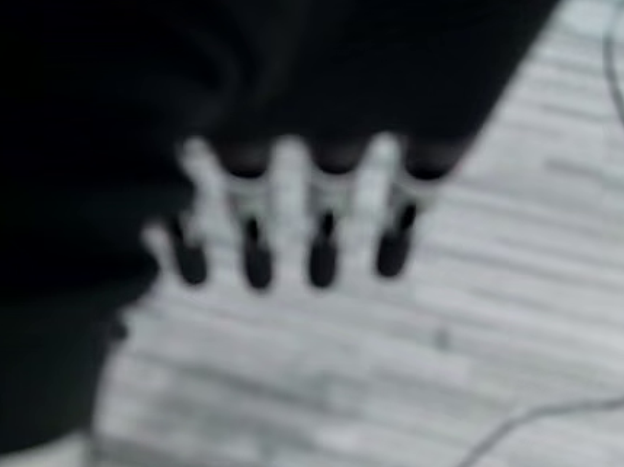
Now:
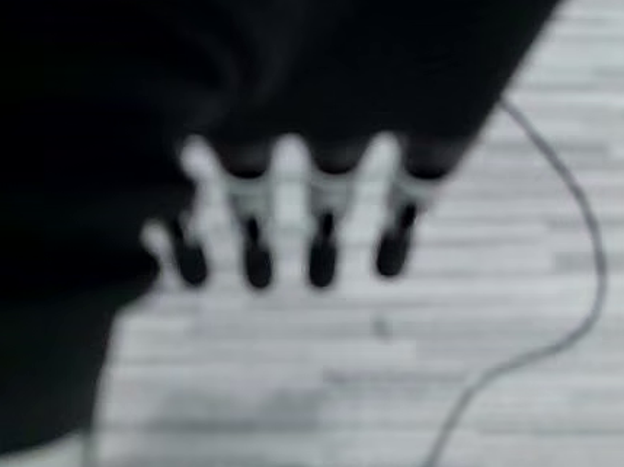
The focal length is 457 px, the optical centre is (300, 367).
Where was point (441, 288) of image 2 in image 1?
[511, 315]
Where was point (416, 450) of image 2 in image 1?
[442, 463]
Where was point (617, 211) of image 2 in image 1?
out of view
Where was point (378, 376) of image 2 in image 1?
[425, 383]
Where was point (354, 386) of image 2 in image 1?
[399, 387]
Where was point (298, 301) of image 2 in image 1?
[367, 292]
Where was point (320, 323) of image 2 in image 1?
[383, 318]
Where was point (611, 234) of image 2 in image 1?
out of view
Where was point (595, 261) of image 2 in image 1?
out of view
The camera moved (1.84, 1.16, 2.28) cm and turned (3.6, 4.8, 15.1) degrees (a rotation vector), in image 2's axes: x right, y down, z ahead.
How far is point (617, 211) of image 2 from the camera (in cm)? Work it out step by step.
In image 1: out of view, so can't triangulate
Depth: about 71.5 cm
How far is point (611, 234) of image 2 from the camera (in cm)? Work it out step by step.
In image 1: out of view, so can't triangulate
Depth: about 70.0 cm
